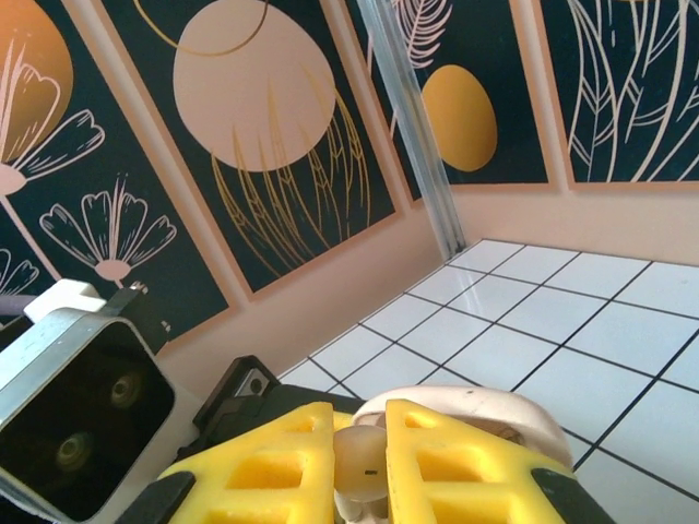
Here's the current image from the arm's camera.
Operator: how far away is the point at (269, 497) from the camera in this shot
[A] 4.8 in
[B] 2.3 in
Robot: B
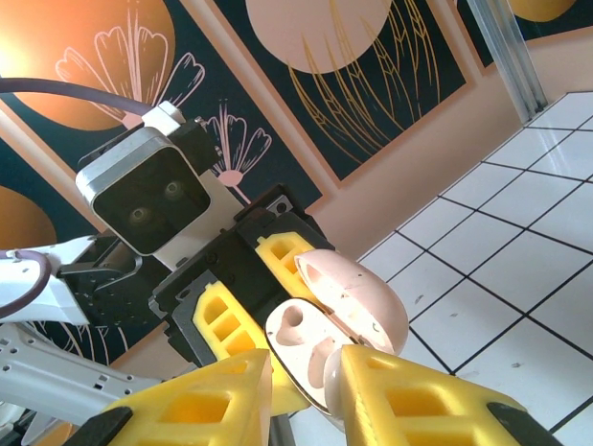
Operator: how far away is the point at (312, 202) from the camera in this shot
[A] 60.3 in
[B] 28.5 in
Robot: B
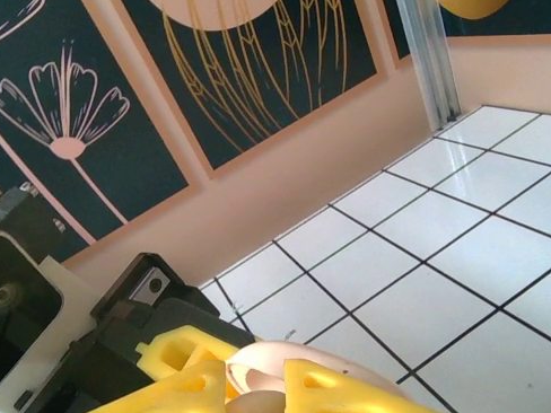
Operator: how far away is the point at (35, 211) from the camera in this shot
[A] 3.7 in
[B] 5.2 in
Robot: B
